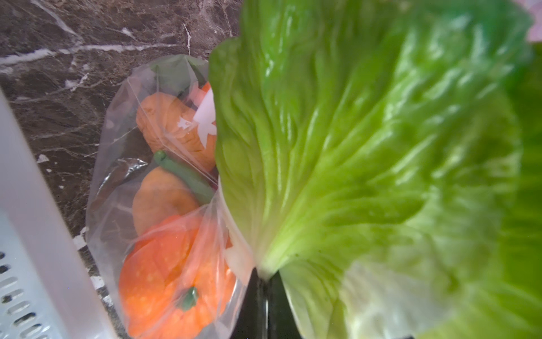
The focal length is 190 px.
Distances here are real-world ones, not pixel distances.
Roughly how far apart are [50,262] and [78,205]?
0.107m

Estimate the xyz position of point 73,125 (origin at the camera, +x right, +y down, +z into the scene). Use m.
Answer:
(-0.167, -0.036, 0.166)

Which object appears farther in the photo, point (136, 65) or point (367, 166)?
point (136, 65)

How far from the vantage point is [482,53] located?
0.048m

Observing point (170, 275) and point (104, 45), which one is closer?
point (170, 275)

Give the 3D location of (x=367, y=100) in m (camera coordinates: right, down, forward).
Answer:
(0.030, -0.018, 0.055)

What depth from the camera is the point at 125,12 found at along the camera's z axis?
193 millimetres

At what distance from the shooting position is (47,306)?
5.80 inches

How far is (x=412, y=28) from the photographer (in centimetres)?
4.9

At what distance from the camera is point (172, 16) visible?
22.1 cm

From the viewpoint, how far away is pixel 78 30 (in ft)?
0.558

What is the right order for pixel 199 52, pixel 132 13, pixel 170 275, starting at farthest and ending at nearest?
pixel 199 52 → pixel 132 13 → pixel 170 275

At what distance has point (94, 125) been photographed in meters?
0.175

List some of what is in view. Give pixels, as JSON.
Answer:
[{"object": "zip-top bag", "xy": [118, 138]}]

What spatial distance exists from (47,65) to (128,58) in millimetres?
60

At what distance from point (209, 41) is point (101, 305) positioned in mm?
291

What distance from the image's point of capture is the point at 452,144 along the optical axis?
53 millimetres

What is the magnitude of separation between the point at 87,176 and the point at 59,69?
0.088m
